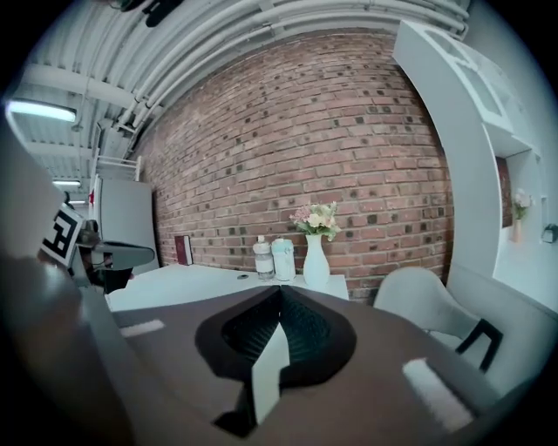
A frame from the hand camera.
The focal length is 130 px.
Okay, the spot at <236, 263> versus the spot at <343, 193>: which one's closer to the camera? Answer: The spot at <343, 193>
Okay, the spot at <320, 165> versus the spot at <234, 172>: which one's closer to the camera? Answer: The spot at <320, 165>
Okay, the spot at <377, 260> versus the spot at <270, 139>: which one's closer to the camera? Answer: The spot at <377, 260>
